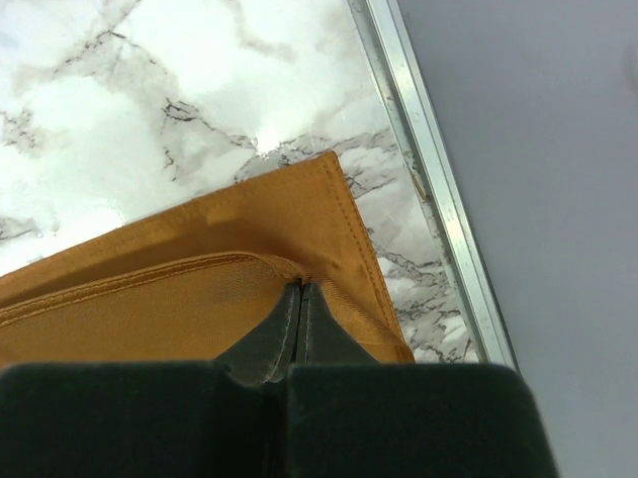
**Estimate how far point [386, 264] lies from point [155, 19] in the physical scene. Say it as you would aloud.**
Six inches.

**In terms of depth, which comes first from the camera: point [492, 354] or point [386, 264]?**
Point [386, 264].

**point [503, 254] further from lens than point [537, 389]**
No.

